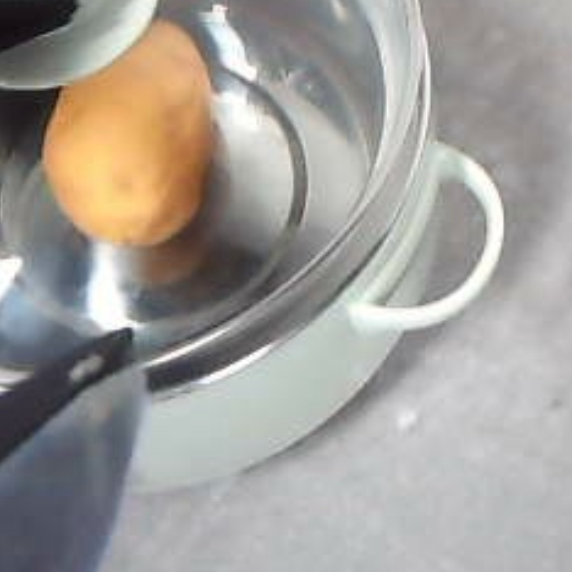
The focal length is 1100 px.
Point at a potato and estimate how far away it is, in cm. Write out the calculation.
Pixel: (128, 133)
Edges: (59, 205), (210, 96)
Size in the image = sqrt((210 - 59)**2 + (205 - 96)**2) = 186 px
Actual size ~ 7.1 cm
Distance from the camera = focal length * actual size / size in the image = 1100 * 7.1 / 186 = 42.0 cm
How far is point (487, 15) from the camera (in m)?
0.573
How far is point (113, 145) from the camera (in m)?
0.414
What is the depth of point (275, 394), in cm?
38.4
